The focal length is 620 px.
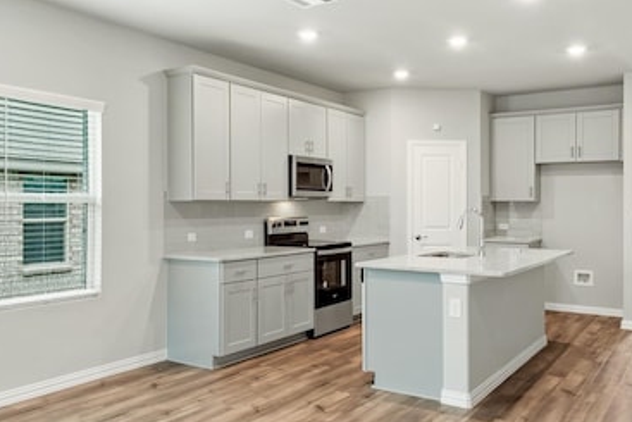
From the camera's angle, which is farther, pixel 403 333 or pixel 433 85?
pixel 433 85

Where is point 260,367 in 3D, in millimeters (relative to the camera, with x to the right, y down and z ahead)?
(-448, 1260, 5013)

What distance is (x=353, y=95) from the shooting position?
7768 mm

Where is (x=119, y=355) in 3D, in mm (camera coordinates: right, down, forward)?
(-1535, 1127, 4816)

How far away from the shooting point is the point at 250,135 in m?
5.67

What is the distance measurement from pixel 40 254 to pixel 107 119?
3.70ft

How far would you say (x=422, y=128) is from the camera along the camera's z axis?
757cm

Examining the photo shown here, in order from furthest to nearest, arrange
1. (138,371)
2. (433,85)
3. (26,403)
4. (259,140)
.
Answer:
(433,85), (259,140), (138,371), (26,403)

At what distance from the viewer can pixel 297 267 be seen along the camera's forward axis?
18.9 ft

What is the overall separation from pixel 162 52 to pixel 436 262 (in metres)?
2.83

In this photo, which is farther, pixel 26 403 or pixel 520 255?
pixel 520 255

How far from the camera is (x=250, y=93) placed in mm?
5672

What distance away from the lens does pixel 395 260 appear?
4.76 meters

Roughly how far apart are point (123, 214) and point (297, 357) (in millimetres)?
1902

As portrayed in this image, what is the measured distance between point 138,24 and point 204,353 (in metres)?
2.65

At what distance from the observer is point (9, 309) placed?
4.04 m

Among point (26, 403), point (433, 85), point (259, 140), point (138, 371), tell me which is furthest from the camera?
point (433, 85)

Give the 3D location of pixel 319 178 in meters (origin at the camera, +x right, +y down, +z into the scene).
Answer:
(0.03, -0.35, 6.61)

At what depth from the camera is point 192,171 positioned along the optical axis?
5.07 meters

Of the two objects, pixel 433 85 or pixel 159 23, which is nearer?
pixel 159 23

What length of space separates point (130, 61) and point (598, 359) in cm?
463

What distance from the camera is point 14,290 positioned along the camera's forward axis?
4131 millimetres

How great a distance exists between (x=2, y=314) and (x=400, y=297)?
2.67 meters
